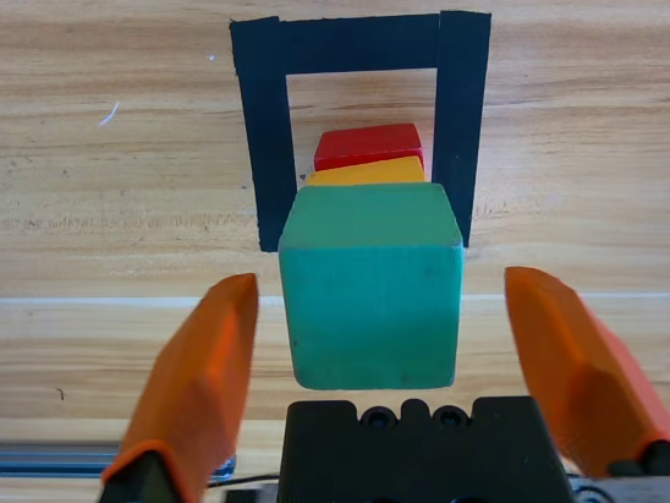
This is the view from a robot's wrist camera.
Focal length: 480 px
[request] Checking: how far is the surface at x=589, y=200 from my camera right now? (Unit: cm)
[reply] The camera is 22 centimetres from the surface at x=589, y=200.
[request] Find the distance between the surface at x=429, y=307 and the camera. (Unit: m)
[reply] Maybe 0.11 metres.
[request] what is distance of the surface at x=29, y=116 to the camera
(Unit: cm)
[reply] 22 centimetres.
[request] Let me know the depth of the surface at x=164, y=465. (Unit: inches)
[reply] Its depth is about 3 inches.
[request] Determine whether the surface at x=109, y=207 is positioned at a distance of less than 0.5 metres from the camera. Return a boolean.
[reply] true
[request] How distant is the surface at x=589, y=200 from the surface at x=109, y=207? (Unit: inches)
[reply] 9 inches
